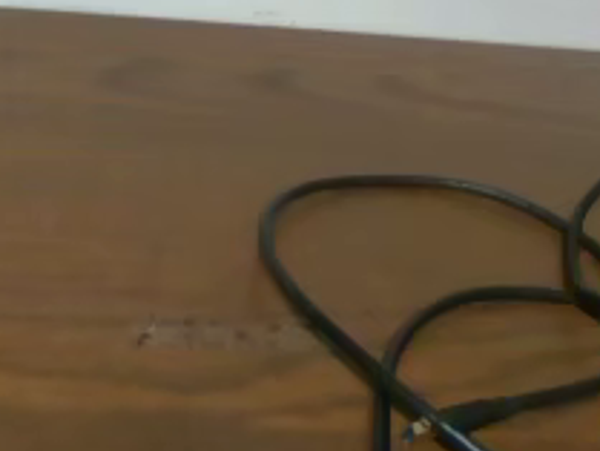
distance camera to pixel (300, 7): 617 mm.
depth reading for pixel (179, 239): 414 mm.
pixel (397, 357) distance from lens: 373 mm.
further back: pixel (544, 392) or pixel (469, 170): Pixel (469, 170).
